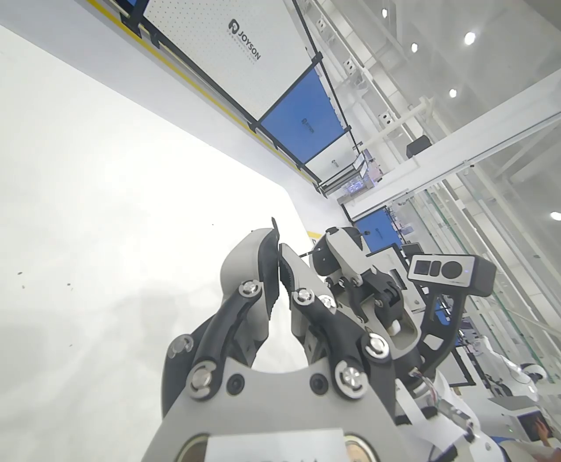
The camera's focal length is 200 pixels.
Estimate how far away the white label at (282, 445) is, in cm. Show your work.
Real size ≈ 3.3 cm
Edge pixels: (207, 445), (344, 445)
Apparent size = 344 − 207 = 137 px
Distance = focal length × real size ÷ apparent size = 200 × 3.3 ÷ 137 = 4.8 cm
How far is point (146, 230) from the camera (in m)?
0.247
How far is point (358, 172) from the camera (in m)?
3.182
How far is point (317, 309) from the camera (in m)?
0.084
